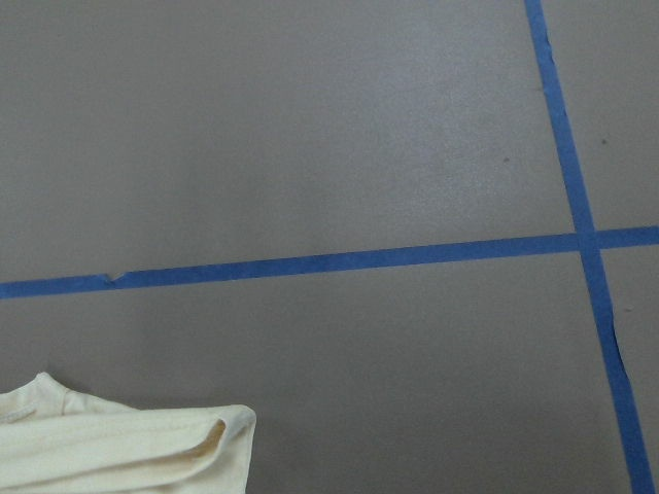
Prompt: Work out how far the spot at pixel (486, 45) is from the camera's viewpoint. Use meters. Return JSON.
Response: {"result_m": 0.297}

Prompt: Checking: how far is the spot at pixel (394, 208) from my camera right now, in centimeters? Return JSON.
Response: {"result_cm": 27.1}

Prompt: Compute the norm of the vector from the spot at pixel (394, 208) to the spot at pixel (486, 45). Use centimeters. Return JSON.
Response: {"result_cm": 12.3}

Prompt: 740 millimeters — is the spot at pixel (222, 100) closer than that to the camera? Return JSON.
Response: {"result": true}

